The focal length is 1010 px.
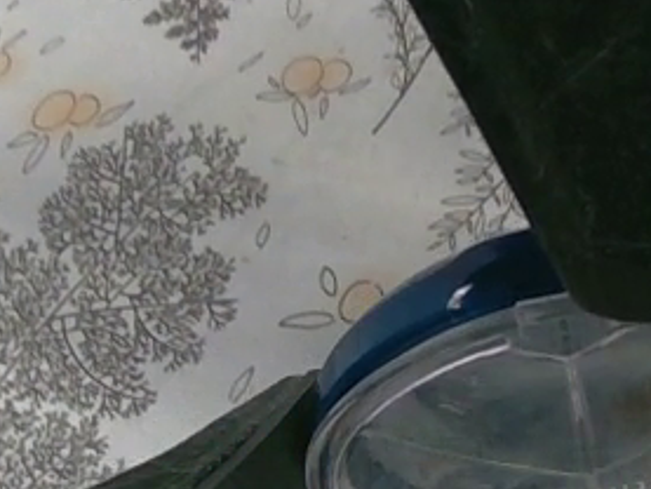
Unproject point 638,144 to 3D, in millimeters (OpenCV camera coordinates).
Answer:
(27, -9, 86)

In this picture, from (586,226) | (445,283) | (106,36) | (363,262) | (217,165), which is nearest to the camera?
(586,226)

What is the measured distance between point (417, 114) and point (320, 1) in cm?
4.3

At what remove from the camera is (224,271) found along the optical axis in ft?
0.721

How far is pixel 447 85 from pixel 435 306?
0.112 metres

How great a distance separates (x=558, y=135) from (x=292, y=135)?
5.85 inches

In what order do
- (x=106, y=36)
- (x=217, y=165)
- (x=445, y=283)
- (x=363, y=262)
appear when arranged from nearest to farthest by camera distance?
1. (x=445, y=283)
2. (x=363, y=262)
3. (x=217, y=165)
4. (x=106, y=36)

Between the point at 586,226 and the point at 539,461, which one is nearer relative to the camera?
the point at 586,226

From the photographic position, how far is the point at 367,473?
0.136m

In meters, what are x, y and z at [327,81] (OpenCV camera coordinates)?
(0.002, -0.036, 0.235)

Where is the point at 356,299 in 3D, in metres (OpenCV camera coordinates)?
(0.007, 0.011, 0.206)

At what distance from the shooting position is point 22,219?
24.5cm

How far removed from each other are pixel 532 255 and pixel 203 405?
10.3 cm

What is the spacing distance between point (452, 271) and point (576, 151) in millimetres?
39

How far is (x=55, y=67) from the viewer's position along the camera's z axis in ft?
0.870

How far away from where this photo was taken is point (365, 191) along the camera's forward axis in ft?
0.713

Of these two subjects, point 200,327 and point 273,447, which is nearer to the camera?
point 273,447

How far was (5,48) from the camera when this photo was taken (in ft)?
0.898

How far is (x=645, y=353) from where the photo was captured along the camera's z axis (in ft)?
0.405

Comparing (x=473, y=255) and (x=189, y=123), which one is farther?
(x=189, y=123)

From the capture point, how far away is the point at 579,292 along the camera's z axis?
9.7 centimetres

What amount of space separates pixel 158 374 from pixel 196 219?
0.035 metres

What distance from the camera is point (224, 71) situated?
247 mm
